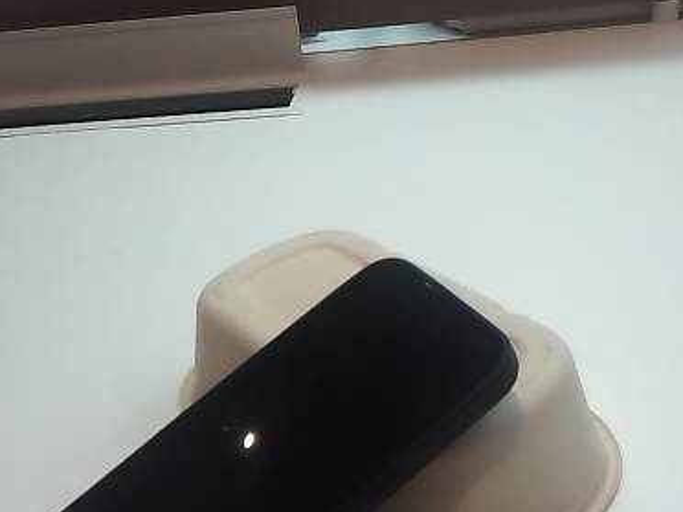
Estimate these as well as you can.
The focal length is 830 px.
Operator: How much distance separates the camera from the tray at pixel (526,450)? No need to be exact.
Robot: roughly 25 centimetres
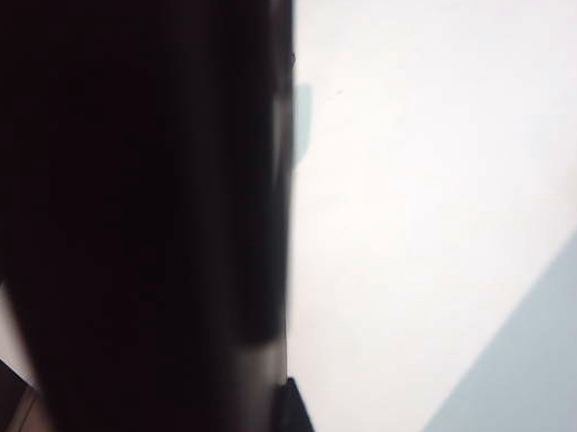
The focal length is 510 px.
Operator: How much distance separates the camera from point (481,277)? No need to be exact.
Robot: roughly 23 centimetres
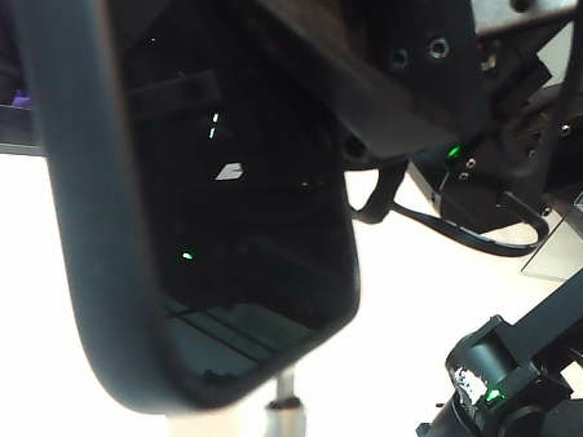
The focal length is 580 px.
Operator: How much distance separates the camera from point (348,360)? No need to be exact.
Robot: roughly 59 centimetres
